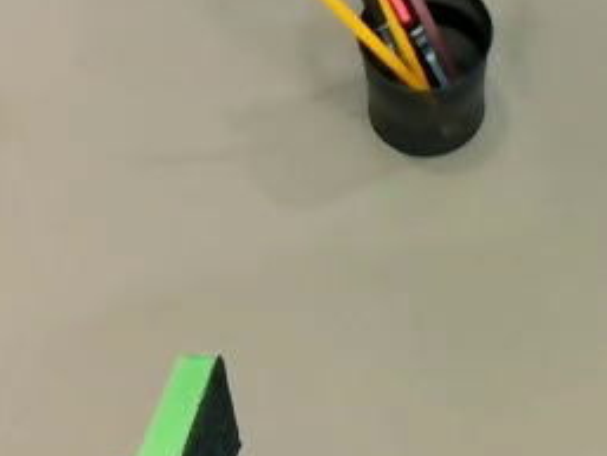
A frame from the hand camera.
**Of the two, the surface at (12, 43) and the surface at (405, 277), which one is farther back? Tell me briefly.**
The surface at (12, 43) is more distant.

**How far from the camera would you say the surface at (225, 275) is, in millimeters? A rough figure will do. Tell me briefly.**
Roughly 574 mm.

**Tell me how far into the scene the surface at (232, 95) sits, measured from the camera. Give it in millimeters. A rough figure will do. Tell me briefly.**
About 618 mm.

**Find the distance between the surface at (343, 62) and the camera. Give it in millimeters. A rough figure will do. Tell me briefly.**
The depth is 614 mm.

